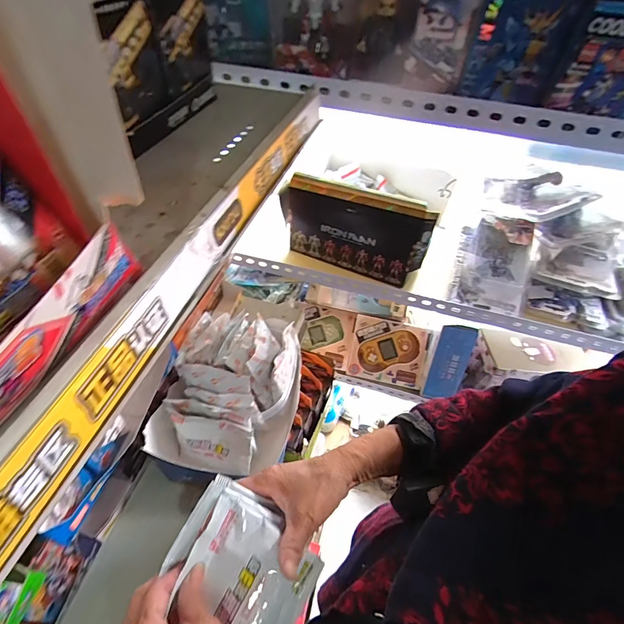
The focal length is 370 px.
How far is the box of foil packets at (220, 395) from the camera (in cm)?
50.9
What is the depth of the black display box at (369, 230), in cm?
64.9
